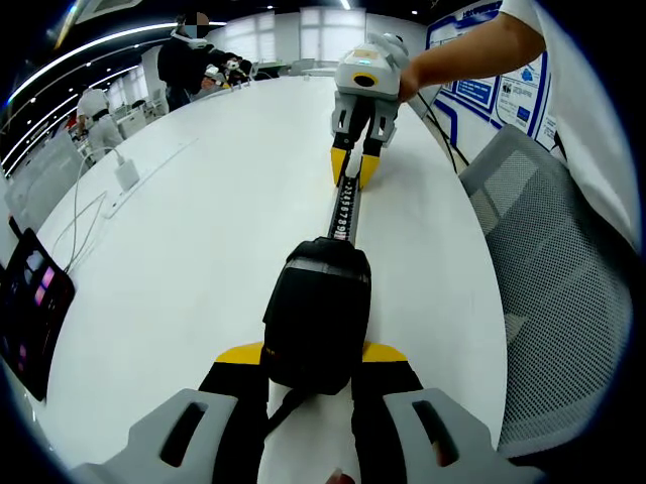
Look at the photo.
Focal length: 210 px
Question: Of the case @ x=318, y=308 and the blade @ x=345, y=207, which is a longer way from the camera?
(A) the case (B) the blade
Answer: (B) the blade

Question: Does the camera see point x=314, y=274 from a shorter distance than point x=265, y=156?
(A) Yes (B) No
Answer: (A) Yes

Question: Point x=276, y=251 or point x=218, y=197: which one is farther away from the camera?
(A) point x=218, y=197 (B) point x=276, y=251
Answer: (A) point x=218, y=197

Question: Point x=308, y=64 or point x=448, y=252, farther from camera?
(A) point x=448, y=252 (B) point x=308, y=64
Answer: (B) point x=308, y=64

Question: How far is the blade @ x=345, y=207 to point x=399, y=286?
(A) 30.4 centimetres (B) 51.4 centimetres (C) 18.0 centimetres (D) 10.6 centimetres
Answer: (D) 10.6 centimetres

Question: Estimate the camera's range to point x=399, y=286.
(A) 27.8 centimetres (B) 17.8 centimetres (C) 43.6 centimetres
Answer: (B) 17.8 centimetres

